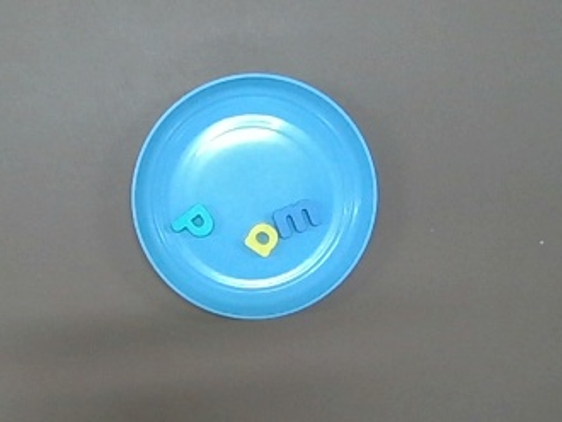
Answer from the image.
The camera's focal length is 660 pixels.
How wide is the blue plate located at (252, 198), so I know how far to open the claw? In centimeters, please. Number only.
19.5
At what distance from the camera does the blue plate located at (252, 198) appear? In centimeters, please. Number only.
54.8
